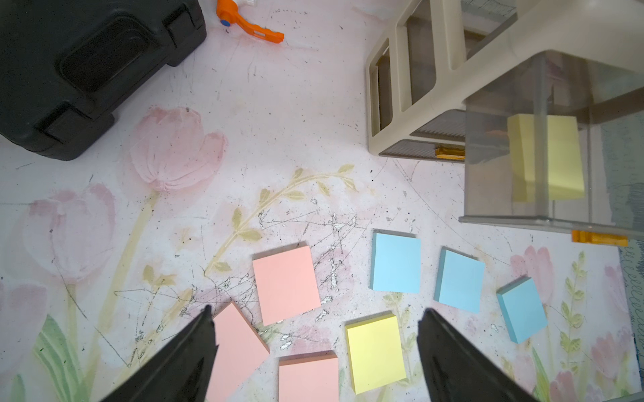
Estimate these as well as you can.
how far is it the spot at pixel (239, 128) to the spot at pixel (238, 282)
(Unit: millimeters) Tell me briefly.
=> The spot at pixel (239, 128) and the spot at pixel (238, 282) are 193 mm apart.
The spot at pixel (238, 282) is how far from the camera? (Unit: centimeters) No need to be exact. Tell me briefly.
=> From the lens, the spot at pixel (238, 282) is about 29 cm away.
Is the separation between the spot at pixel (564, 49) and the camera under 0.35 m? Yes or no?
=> Yes
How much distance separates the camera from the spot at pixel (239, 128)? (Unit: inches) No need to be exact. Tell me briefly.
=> The distance between the lens and the spot at pixel (239, 128) is 12 in.
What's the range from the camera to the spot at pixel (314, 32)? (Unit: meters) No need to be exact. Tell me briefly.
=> In camera coordinates, the spot at pixel (314, 32) has a depth of 0.37 m.
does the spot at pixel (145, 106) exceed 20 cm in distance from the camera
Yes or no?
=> Yes
